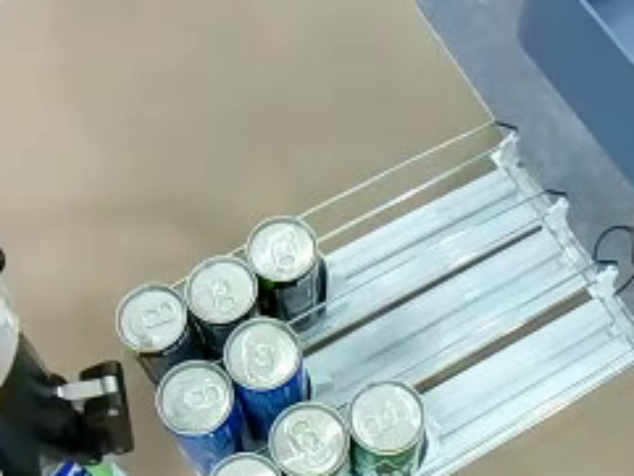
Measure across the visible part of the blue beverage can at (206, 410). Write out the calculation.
Physical span ≈ 4.7 cm
Edges: (175, 432), (234, 392)
Apparent span = √((234 - 175)² + (432 - 392)²) = 71 px
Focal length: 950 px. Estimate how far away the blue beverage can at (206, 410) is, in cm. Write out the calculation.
Distance = focal length × physical span / apparent span = 950 × 4.7 / 71 = 62.9 cm
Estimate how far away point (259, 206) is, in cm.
81.5
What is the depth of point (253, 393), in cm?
61.4
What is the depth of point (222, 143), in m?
0.836
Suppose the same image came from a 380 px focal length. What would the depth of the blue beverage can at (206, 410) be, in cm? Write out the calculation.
Distance = focal length × physical span / apparent span = 380 × 4.7 / 71 = 25.2 cm
